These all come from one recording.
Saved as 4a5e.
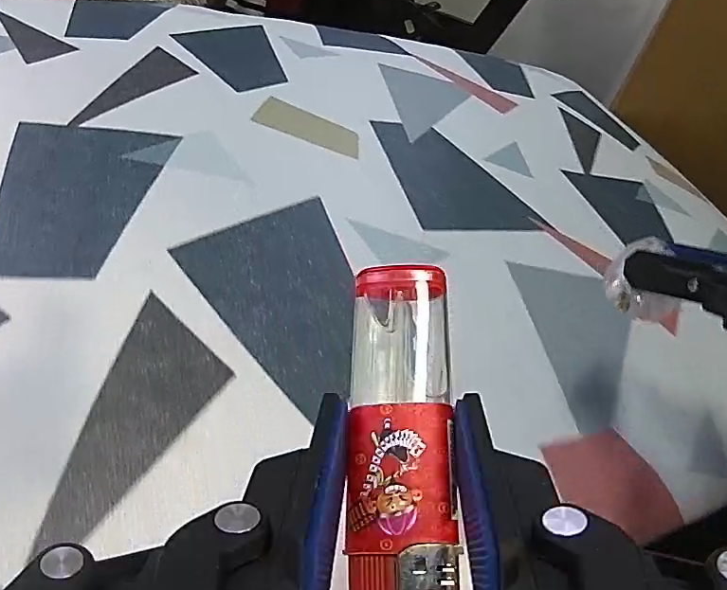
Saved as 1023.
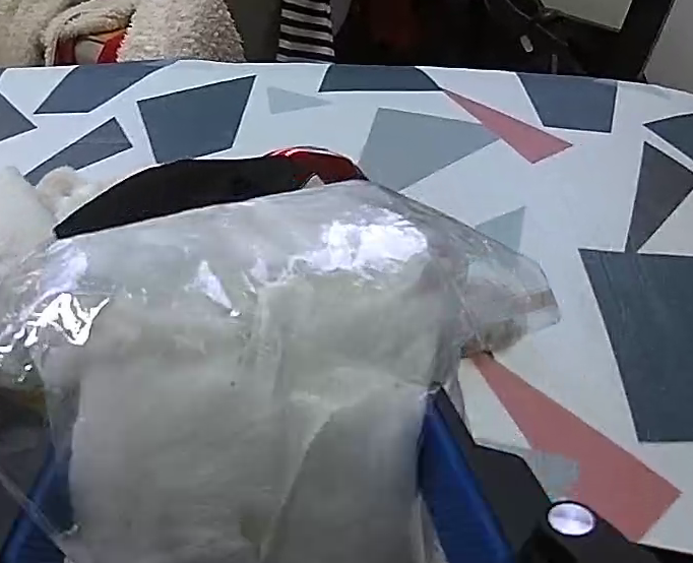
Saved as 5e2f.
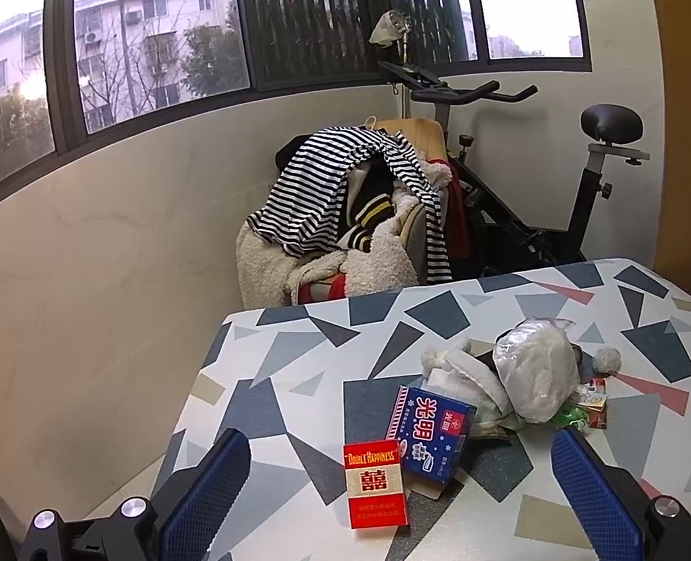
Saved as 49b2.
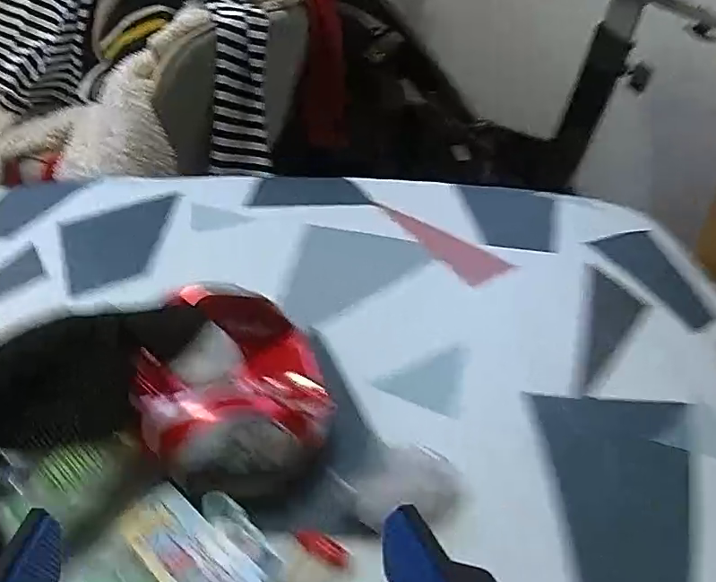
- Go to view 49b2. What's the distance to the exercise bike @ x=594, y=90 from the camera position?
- 77.2 cm
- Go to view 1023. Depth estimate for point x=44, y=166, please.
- 43.6 cm
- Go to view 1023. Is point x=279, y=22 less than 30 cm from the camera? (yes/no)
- no
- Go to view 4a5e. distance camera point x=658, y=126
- 74.0 cm
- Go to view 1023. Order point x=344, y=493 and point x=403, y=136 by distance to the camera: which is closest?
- point x=344, y=493
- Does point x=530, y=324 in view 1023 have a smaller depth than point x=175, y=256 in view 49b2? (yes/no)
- yes
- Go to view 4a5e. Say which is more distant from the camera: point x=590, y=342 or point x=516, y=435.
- point x=590, y=342
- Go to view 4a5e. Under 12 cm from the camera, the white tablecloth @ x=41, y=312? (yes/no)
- no
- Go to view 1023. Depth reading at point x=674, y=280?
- 34.3 cm
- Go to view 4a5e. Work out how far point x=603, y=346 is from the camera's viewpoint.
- 34.5 cm
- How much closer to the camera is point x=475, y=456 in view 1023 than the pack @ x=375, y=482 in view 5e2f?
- 21.6 cm
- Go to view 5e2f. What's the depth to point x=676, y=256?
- 59.0 cm
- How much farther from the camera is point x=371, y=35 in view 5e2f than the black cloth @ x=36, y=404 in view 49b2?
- 136.9 cm
